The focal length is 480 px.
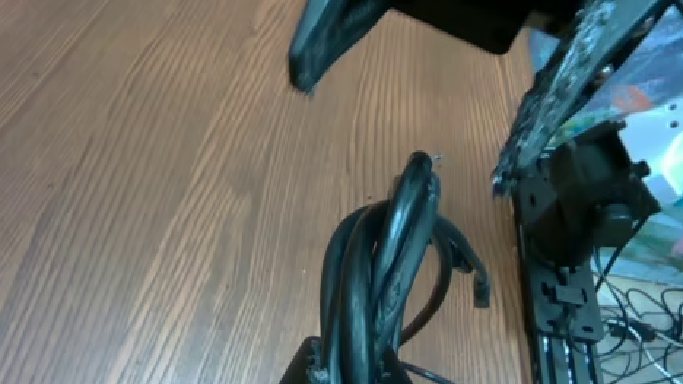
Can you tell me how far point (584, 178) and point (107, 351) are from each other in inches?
16.76

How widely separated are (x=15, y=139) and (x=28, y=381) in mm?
270

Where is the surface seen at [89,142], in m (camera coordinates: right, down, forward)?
(-0.277, -0.055, 0.530)

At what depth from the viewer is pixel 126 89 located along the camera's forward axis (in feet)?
1.92

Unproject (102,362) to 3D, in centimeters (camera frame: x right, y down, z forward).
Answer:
(-19.7, 14.1, 39.4)

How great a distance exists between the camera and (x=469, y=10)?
173 millimetres

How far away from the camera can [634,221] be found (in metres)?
0.37

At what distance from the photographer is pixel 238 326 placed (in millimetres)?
427

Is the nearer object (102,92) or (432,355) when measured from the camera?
(432,355)

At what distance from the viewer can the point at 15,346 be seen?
1.290ft

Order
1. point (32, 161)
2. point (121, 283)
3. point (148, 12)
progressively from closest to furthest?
point (121, 283), point (32, 161), point (148, 12)

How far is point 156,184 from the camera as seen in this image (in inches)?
19.95

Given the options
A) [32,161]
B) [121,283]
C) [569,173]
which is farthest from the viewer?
[32,161]

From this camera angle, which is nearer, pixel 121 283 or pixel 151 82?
pixel 121 283

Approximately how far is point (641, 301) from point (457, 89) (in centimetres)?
128.1

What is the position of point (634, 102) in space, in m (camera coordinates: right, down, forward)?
(0.636, -0.193, 1.006)

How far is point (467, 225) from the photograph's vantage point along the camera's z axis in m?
0.53

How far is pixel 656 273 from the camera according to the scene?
1536 mm

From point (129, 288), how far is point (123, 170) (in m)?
0.14

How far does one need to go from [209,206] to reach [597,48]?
1.428ft

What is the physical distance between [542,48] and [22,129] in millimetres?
741

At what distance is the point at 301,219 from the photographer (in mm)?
505

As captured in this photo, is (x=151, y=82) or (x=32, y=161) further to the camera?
(x=151, y=82)
